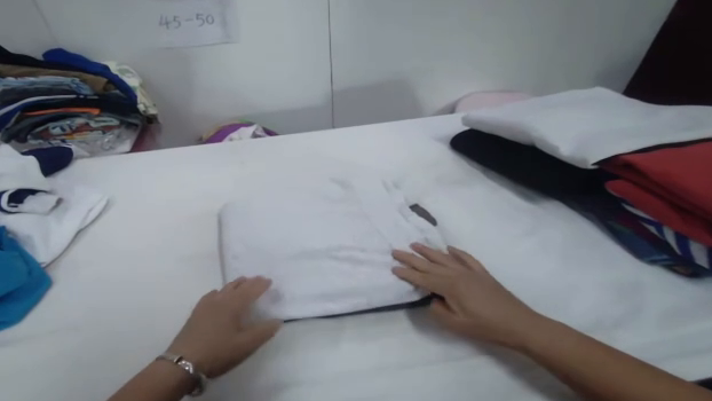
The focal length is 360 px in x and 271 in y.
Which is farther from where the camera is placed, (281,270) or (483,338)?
(281,270)

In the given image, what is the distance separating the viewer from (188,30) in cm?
113.4

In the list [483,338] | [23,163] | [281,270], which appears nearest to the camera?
[483,338]

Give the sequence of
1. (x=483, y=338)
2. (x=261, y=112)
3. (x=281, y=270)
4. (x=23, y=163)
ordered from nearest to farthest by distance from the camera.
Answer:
(x=483, y=338)
(x=281, y=270)
(x=23, y=163)
(x=261, y=112)

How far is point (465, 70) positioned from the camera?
1732 millimetres

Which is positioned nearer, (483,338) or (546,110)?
(483,338)

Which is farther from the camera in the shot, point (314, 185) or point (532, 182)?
point (532, 182)

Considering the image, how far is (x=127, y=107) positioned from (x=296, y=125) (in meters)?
0.739

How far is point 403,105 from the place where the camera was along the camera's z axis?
181.1cm

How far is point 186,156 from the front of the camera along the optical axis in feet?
2.784

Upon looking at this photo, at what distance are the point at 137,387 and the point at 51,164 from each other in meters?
0.811

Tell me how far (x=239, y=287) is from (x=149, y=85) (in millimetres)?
1255

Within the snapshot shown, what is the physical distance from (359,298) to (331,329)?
0.059 metres

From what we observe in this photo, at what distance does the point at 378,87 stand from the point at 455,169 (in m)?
1.060

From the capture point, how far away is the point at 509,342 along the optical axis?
39.5cm

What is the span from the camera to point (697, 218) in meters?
0.549

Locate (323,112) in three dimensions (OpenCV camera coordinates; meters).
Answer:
(-0.155, -0.544, 1.640)

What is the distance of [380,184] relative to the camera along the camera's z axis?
0.652 m

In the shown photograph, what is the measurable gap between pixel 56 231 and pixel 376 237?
0.549m

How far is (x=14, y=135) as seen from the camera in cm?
92.4

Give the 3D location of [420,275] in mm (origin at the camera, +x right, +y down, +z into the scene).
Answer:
(70, 116, 455)

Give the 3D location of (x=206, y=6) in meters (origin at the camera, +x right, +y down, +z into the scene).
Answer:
(-0.523, -0.917, 1.127)

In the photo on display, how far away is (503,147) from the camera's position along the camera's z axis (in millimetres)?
854
